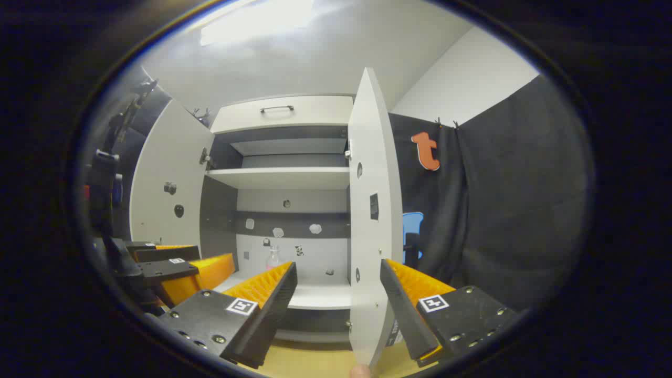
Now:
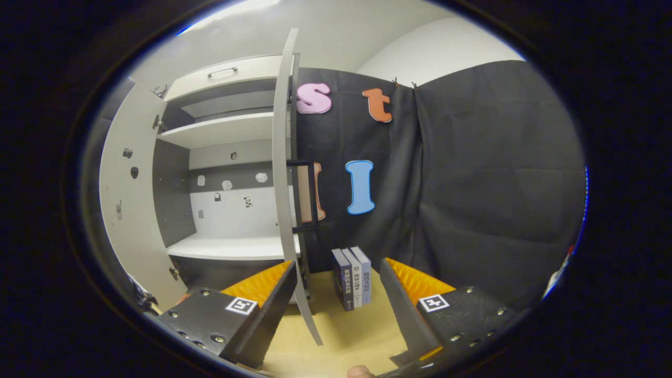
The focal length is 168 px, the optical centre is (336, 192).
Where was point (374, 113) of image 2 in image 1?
[423, 160]
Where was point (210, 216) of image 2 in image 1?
[256, 258]
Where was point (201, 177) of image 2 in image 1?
[250, 221]
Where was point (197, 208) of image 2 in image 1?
[243, 249]
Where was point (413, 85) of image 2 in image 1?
[455, 124]
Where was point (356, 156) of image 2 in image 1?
[407, 207]
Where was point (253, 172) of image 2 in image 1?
[307, 223]
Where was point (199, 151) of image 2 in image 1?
[249, 193]
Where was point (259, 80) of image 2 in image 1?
[317, 125]
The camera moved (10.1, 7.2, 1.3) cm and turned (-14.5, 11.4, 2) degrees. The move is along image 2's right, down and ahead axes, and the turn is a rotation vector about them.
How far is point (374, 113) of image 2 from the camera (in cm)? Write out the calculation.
Match in image 1: (423, 160)
Lens distortion: too large to triangulate
Estimated depth ≈ 85.7 cm
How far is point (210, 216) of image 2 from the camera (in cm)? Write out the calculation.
Match in image 1: (256, 258)
Lens distortion: too large to triangulate
Estimated depth ≈ 60.7 cm
